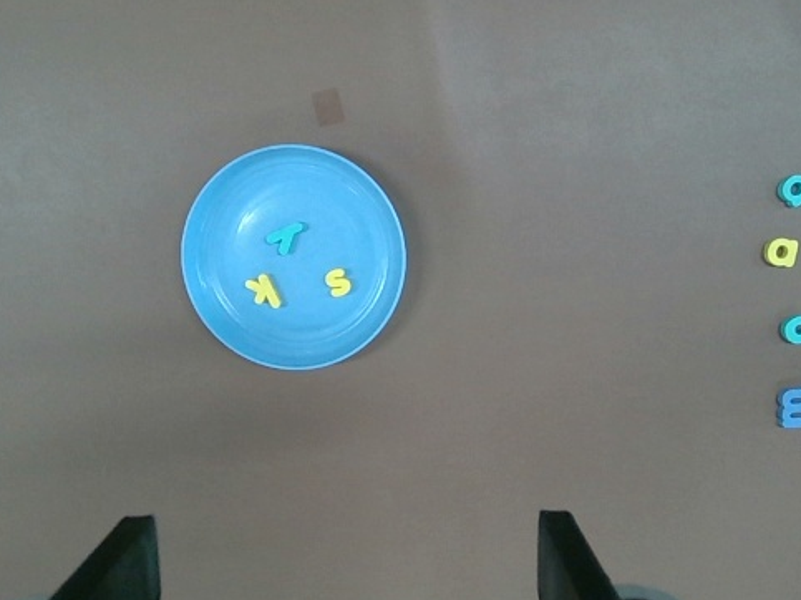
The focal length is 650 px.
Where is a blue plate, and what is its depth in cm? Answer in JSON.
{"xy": [229, 209], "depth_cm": 57.2}
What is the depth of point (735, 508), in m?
0.60
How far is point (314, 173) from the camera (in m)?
0.57
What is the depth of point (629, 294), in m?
0.58
